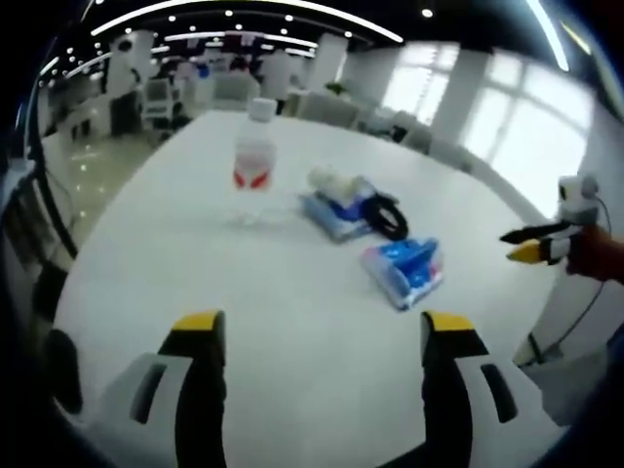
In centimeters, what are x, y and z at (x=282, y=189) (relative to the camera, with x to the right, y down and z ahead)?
(-7.4, -7.7, 39.4)

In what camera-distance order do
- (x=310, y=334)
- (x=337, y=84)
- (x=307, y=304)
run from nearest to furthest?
(x=310, y=334)
(x=307, y=304)
(x=337, y=84)

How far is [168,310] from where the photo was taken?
16.3cm

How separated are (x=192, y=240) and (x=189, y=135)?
467 mm

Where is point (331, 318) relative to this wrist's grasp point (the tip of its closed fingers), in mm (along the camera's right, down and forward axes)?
(16, 51, 97)

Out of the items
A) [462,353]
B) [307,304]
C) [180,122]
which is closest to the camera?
[462,353]

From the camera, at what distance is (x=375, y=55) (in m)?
3.843

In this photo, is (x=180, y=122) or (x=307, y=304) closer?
(x=307, y=304)

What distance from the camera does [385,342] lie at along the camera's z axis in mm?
211

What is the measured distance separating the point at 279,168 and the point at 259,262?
0.914 feet

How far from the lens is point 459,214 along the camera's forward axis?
60.5 centimetres

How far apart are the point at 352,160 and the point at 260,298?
54.7cm

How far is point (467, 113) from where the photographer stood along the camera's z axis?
2000 millimetres

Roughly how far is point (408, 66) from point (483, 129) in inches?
91.56

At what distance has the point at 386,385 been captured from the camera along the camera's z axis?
168 millimetres

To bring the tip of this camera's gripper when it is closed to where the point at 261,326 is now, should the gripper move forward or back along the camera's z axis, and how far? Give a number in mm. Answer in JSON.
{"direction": "forward", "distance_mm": 67}

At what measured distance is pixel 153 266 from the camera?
191mm

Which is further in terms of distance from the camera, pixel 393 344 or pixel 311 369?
pixel 393 344

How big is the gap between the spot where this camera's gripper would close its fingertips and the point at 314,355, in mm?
96

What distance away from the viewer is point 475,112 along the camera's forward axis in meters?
1.875

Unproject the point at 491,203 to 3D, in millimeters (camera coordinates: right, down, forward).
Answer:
(1127, -171, 1010)

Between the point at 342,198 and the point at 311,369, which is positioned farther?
the point at 342,198

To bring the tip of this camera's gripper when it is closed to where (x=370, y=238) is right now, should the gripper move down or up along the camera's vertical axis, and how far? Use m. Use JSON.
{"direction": "up", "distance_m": 0.035}

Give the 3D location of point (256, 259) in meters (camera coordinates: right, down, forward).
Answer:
(-0.081, 0.039, 0.255)

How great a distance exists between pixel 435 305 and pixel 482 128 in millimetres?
2857

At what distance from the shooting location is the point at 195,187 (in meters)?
0.326

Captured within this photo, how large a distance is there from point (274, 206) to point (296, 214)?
0.137 ft
